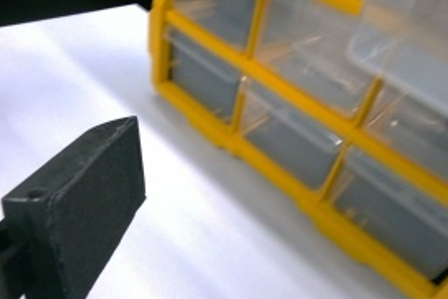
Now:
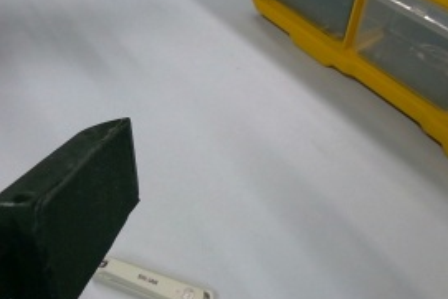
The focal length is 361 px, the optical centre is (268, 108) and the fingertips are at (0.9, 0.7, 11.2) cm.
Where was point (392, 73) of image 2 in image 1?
[271, 157]
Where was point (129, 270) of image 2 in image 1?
out of view
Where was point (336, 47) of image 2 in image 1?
[225, 131]
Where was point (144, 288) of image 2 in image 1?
out of view
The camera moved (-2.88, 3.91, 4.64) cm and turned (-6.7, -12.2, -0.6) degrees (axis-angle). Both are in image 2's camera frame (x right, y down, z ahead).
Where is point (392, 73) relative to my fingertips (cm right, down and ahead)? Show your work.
Same point in image 1: (271, 157)
Lens distortion: small
Corrected for the turn = (271, 157) rotated by (6.7, 12.2, 0.6) degrees = (349, 115)
Parallax in x = 349 - 392 = -43 px
Pixels from centre = 349 - 268 = 81 px
Depth = (focal length * move right - pixels from centre * move ahead) / parallax = (361 * (-2.88) - 81 * 4.64) / (-43) = (-1039.68 - 375.84) / (-43) = -1415.52 / (-43) = 32.9 cm
Right of the camera = (x - centre x) * depth / focal length = (392 - 268) * 32.9 / 361 = 11.3 cm
Down from the camera = (y - centre y) * depth / focal length = (73 - 108) * 32.9 / 361 = -3.2 cm
From the fingertips = (right, down, depth) - fingertips = (11.3, -3.2, 32.9) - (0.9, 0.7, 11.2) = (10.4, -3.9, 21.7) cm
Would the fingertips close on that exact spot? no
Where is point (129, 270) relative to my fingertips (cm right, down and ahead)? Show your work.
Same point in image 1: out of view, so can't triangulate
Estimated depth ~ 20.7 cm
Right of the camera = (x - centre x) * depth / focal length = (129 - 268) * 20.7 / 361 = -8.0 cm
Down from the camera = (y - centre y) * depth / focal length = (270 - 108) * 20.7 / 361 = 9.3 cm
From the fingertips = (right, down, depth) - fingertips = (-8.0, 9.3, 20.7) - (0.9, 0.7, 11.2) = (-8.9, 8.6, 9.5) cm
Would the fingertips close on that exact spot? no
